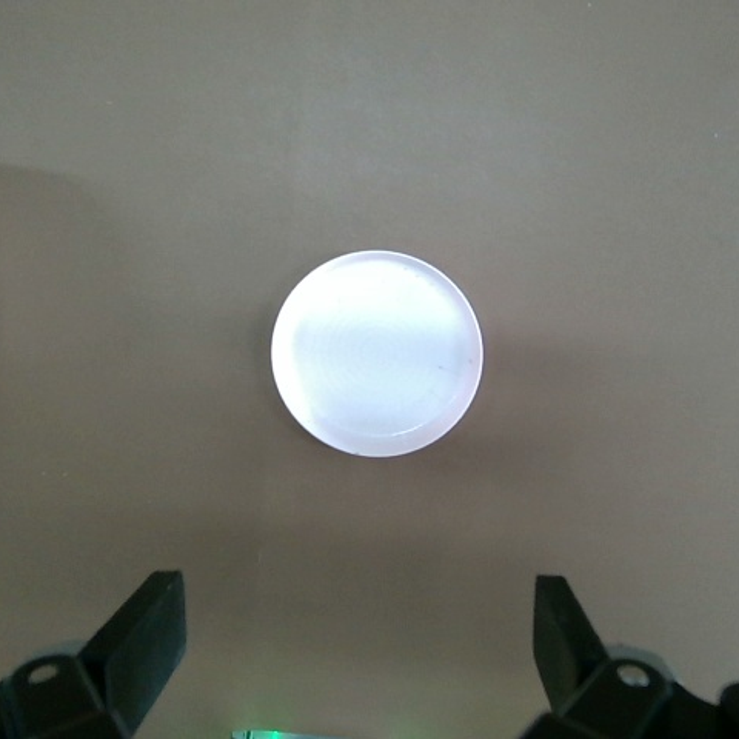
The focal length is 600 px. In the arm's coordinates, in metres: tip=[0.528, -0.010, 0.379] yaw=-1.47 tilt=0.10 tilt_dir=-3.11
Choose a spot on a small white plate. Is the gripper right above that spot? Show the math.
Small white plate: at (376, 339)
Where the gripper would land: (391, 349)
Offset right in the picture: about -0.013 m
Offset up in the picture: about 0.009 m
Picture right, in the arm's axes = (cos(yaw), sin(yaw)) = (cos(-1.47), sin(-1.47)) = (0.101, -0.995)
Picture up, in the arm's axes = (-sin(yaw), cos(yaw)) = (0.995, 0.101)
Move = offset right * picture right + offset up * picture up = -0.013 * (0.101, -0.995) + 0.009 * (0.995, 0.101) = (0.008, 0.014) m
Goal = tip + move = (0.528, -0.010) + (0.008, 0.014) = (0.536, 0.004) m
Distance to move = sqrt(0.008^2 + 0.014^2) = 0.016 m
Lined up (within 0.02 m)? 0.016 < 0.02, so yes
